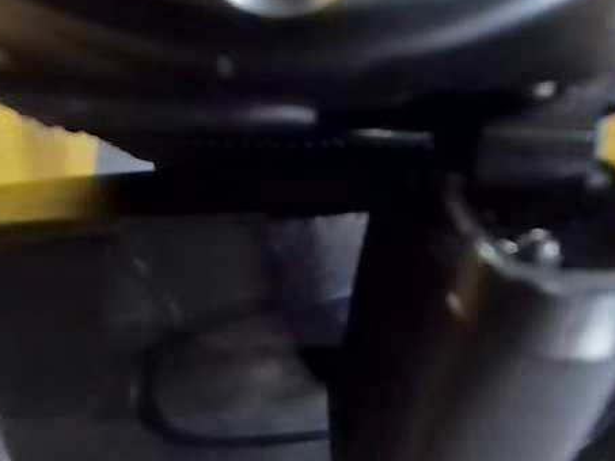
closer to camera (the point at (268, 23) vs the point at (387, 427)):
The point at (268, 23)
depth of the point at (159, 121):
2.2 inches
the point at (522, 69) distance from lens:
2.0 inches
